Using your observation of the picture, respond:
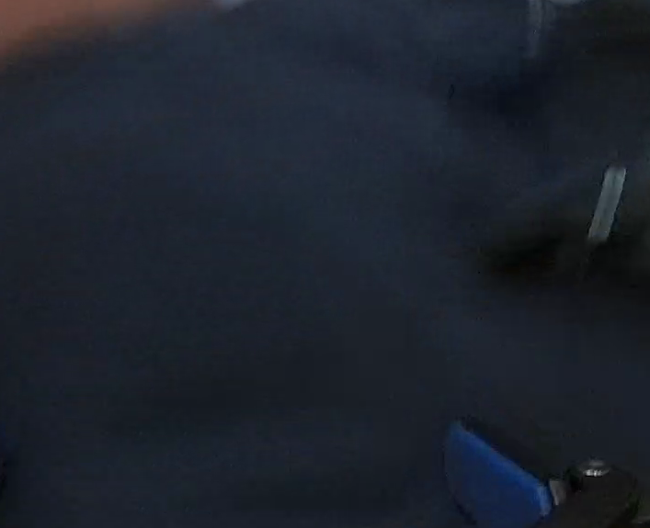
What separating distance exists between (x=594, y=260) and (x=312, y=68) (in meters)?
0.131

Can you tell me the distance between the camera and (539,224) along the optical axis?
7.74 inches

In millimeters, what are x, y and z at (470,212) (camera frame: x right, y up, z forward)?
(47, 16, 217)

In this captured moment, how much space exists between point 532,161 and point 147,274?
0.470 feet

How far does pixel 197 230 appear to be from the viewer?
0.188 m

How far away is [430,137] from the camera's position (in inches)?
9.51

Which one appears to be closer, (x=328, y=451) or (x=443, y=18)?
(x=328, y=451)

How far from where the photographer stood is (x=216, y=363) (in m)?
0.161

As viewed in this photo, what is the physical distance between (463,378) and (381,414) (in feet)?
0.088

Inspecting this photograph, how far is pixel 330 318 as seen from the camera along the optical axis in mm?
177

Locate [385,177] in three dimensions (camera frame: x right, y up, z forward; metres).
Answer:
(0.020, 0.028, 0.221)

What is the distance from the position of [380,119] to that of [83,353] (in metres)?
0.137

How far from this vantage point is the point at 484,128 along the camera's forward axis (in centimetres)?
25.0

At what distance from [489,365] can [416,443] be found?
35 mm

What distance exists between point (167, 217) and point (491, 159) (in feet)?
0.383

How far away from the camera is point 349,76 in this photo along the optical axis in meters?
0.262

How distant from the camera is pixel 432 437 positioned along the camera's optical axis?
0.514 feet

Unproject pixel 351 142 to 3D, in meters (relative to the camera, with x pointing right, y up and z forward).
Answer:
(0.009, 0.041, 0.231)

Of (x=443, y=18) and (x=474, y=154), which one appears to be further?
(x=443, y=18)

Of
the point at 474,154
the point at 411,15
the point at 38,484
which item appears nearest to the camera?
the point at 38,484

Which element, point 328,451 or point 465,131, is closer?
point 328,451

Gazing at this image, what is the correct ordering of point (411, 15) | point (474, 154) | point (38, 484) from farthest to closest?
point (411, 15)
point (474, 154)
point (38, 484)

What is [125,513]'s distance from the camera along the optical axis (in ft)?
0.426
